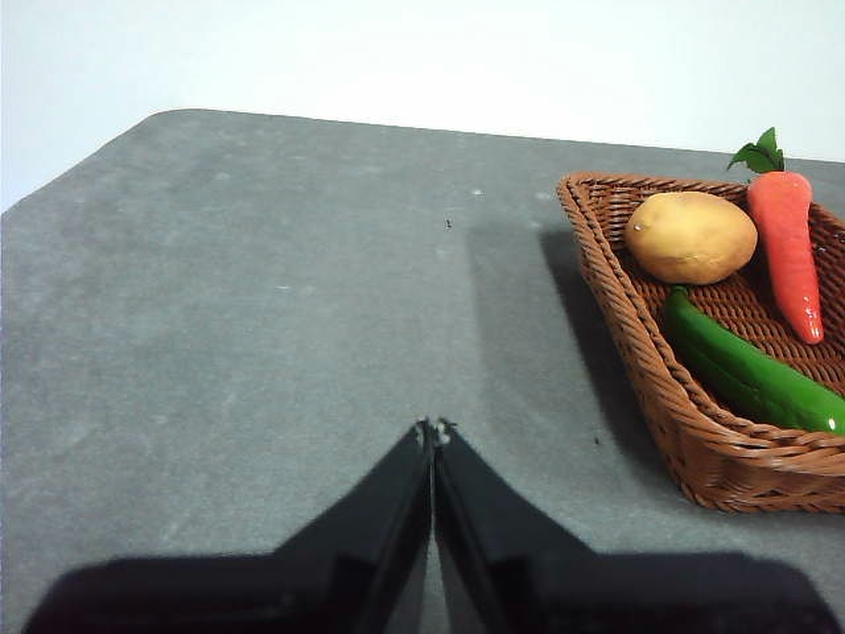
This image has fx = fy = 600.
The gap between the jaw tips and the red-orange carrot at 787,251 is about 35.7cm.
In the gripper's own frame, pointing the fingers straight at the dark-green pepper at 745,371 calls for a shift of 15.2cm to the right and 5.7cm down.
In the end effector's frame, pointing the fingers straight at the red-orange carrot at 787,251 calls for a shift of 22.7cm to the right and 2.5cm down.
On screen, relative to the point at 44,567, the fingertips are higher.
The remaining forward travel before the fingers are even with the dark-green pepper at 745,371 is 16.2cm.
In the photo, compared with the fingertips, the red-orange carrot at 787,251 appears higher.
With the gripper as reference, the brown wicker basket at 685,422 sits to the right.
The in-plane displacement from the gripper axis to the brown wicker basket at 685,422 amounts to 9.5cm to the right and 4.6cm down.
